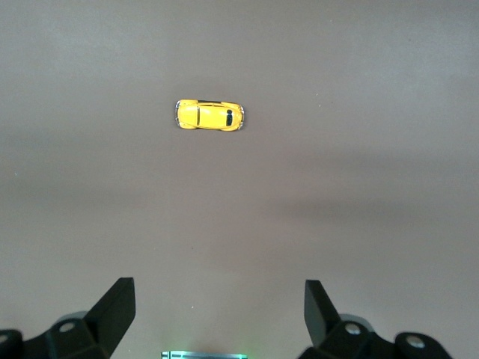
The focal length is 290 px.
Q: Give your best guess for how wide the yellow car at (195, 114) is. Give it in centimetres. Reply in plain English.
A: The width of the yellow car at (195, 114) is 4 centimetres.
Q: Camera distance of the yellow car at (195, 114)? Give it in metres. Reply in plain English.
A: The estimated depth of the yellow car at (195, 114) from the camera is 0.46 metres.
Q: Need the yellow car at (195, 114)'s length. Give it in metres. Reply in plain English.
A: End to end, the yellow car at (195, 114) spans about 0.11 metres.
